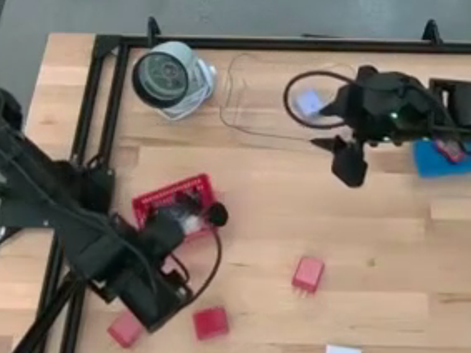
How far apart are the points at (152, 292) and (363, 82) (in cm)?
42.1
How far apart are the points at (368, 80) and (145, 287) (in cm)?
42.9
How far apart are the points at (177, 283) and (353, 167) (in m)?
0.315
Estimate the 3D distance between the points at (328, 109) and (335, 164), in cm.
12.8
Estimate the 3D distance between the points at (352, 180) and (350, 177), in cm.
1.0
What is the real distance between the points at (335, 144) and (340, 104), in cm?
6.9
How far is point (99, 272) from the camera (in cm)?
63.1
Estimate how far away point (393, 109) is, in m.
0.662
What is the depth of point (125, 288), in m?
0.673
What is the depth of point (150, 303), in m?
0.663
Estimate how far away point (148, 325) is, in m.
0.670
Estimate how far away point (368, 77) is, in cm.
81.3
